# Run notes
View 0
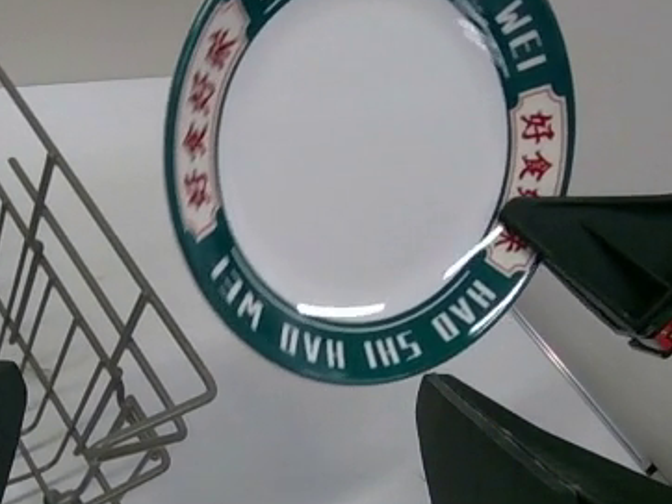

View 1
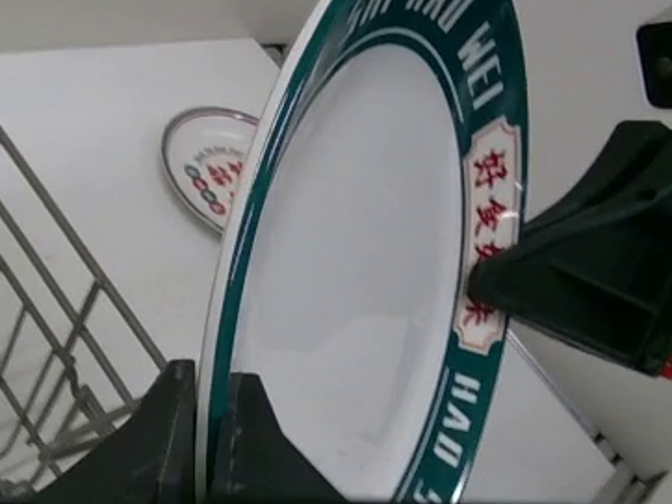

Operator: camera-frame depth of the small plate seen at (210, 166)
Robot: The depth is 76.9 centimeters.
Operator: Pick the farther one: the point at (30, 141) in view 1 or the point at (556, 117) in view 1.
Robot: The point at (556, 117) in view 1.
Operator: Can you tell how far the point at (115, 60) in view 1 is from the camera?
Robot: The camera is 79.6 centimeters from the point at (115, 60) in view 1.
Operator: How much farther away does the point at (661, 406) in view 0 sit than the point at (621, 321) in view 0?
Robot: The point at (661, 406) in view 0 is 51.8 centimeters farther back.
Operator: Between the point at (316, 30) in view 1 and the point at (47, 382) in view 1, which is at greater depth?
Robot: The more distant is the point at (47, 382) in view 1.
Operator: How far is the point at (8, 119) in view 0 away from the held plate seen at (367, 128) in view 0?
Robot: Just about 47.6 centimeters.
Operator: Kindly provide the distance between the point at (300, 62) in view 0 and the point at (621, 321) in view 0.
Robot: ~18.3 centimeters
